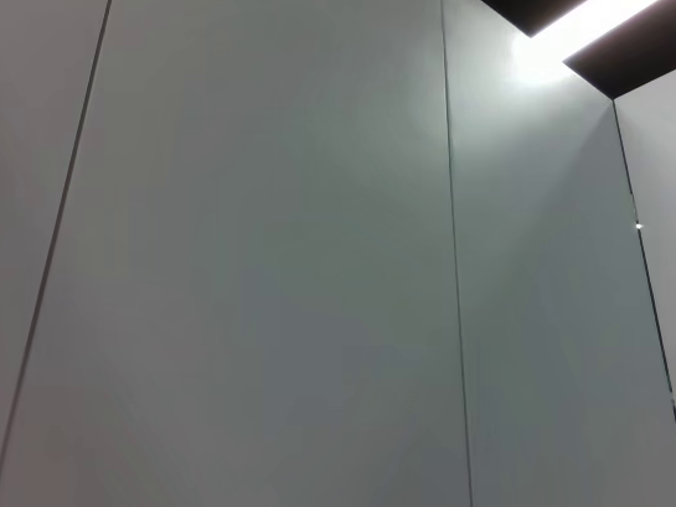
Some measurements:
how far apart the spot at (388, 293) and the spot at (502, 31)
Measure in centimeters. Tell me briefly.
=> Close to 54.6cm.
How much distance separates the camera from the spot at (256, 322)? Measure in centimeters. Tell me briefly.
=> Depth: 58.4cm.
Does the spot at (416, 91) lie farther from the camera than the spot at (540, 128)?
=> no
how about the spot at (504, 275), is it farther than 200cm from the camera
=> no
